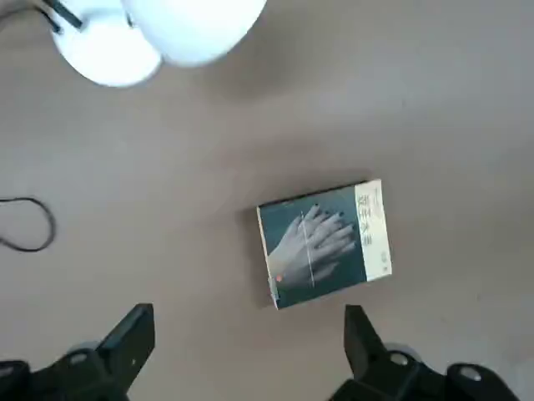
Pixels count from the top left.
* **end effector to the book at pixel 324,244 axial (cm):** 34.9
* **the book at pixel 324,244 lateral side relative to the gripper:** right
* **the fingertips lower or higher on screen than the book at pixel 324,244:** lower
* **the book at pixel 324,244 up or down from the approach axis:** down
